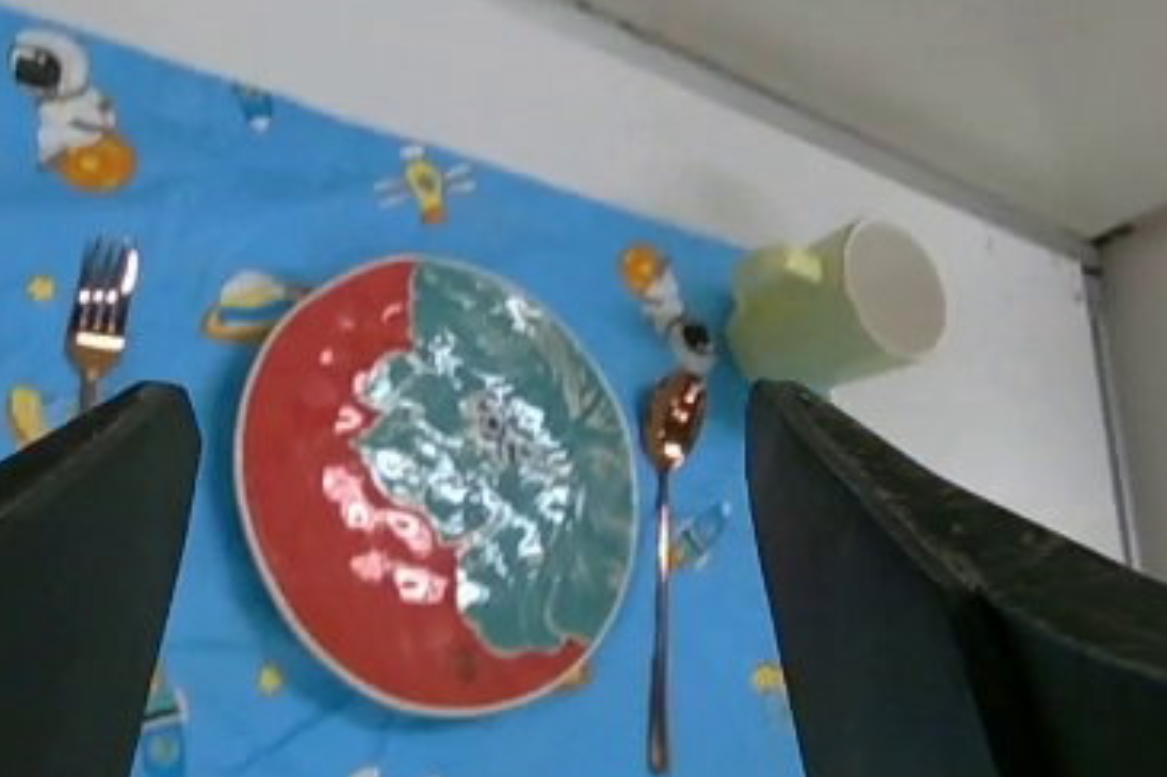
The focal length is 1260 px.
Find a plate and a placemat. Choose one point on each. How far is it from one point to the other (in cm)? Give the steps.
Plate: pixel (433, 455), depth ≈ 60.1 cm
Placemat: pixel (14, 135), depth ≈ 55.3 cm
Difference across the image ≈ 23.6 cm
Depth difference = 60.1 - 55.3 = 4.8 cm
Total distance = √(difference across the image² + depth difference²) = √(23.6² + 4.8²) = 24.1 cm
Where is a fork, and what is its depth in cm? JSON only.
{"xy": [107, 279], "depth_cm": 55.0}
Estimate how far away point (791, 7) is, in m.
0.793
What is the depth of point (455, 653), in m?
0.565
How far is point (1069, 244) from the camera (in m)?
0.996
